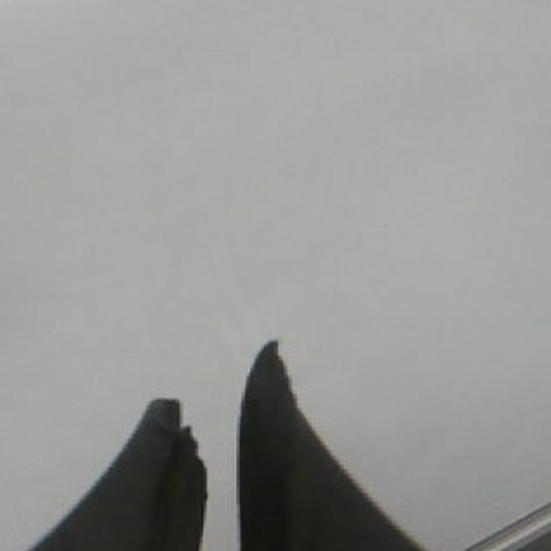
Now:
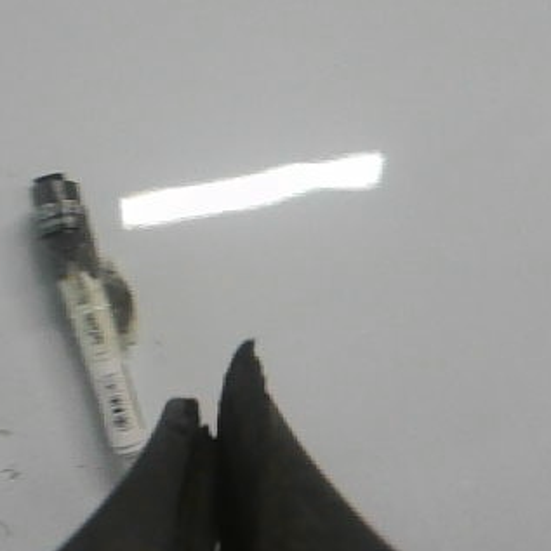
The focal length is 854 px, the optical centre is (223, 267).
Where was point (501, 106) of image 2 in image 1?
out of view
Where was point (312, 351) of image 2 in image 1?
[73, 253]
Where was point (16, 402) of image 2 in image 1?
out of view
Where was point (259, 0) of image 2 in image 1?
out of view
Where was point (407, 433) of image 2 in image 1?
[183, 315]
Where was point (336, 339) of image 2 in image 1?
[97, 236]
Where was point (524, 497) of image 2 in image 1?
[299, 352]
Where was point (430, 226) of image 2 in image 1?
[181, 103]
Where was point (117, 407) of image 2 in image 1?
out of view
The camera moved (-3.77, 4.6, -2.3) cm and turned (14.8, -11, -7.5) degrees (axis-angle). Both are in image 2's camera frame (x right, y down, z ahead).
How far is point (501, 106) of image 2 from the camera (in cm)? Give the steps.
Same point in image 1: out of view, so can't triangulate
Depth by eye ≈ 38.8 cm
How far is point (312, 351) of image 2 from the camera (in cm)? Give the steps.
Same point in image 1: (73, 253)
Lens distortion: small
Without the rotation = (73, 253) rotated by (-14.8, 11, 7.5) degrees = (226, 467)
Parallax in y = 467 - 351 = 116 px
Pixels from centre = 467 - 267 = 200 px
Depth = (focal length × move down - pixels from centre × move ahead) / parallax = (854 × 4.6 - 200 × (-2.3)) / 116 = (3928.4 - (-460)) / 116 = 4388.4 / 116 = 37.8 cm
